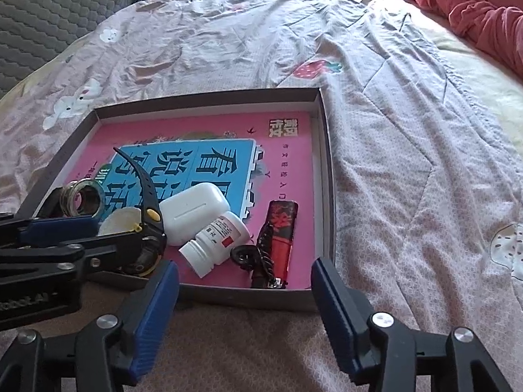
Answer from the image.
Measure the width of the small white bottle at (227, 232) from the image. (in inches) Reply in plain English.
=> I'd say 1.0 inches.
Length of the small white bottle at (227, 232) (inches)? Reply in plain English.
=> around 1.8 inches
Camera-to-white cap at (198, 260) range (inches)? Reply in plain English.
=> That's 7.3 inches.
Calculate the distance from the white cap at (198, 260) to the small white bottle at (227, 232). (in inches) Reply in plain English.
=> My estimate is 1.1 inches.
